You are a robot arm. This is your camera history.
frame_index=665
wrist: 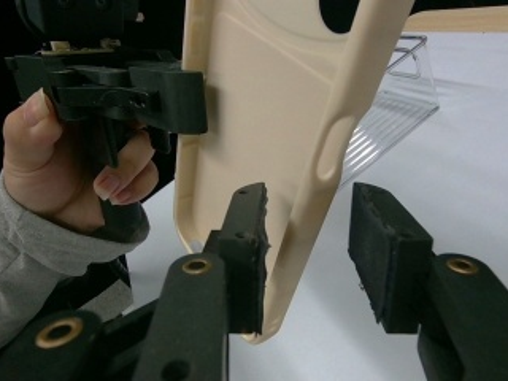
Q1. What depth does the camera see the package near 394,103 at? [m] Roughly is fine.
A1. 0.37 m

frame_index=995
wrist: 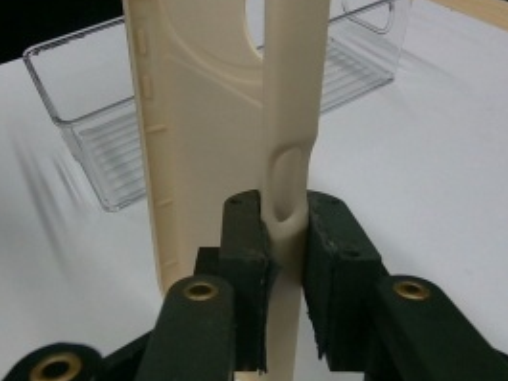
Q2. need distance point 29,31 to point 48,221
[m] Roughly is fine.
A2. 0.56 m

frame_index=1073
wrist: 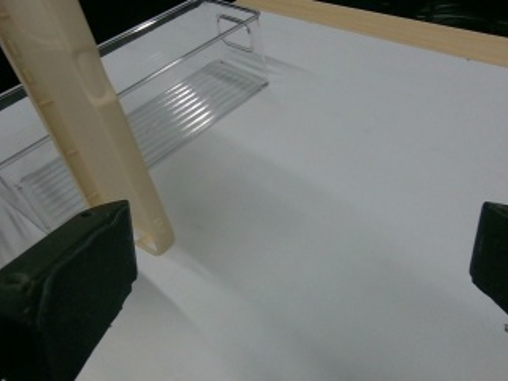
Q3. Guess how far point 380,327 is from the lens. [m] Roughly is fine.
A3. 0.19 m

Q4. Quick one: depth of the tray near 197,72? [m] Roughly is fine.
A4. 0.40 m

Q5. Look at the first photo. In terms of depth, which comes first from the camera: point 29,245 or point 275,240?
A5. point 275,240

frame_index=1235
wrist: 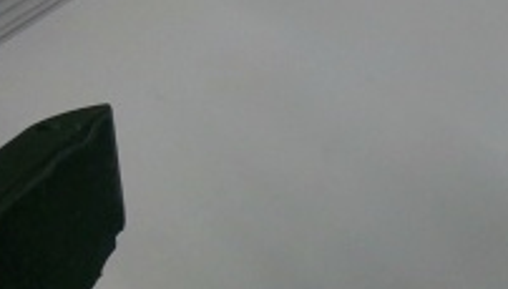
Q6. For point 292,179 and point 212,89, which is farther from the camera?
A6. point 212,89

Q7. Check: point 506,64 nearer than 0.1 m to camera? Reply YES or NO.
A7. NO

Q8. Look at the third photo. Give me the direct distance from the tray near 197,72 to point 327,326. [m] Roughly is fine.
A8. 0.32 m

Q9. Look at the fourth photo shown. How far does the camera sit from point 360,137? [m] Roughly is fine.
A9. 0.21 m

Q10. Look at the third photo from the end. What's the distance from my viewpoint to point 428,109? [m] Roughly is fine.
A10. 0.31 m

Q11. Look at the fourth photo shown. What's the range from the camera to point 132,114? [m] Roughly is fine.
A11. 0.24 m

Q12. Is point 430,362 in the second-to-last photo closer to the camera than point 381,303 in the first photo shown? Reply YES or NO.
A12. NO

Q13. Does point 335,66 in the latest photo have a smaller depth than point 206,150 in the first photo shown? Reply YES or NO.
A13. NO

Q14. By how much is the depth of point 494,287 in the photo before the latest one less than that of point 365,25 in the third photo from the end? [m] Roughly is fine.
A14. 0.27 m

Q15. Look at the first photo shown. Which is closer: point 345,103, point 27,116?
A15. point 345,103

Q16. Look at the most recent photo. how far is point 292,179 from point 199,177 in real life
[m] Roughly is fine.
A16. 0.04 m

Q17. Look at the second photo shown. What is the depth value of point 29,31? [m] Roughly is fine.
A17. 0.68 m

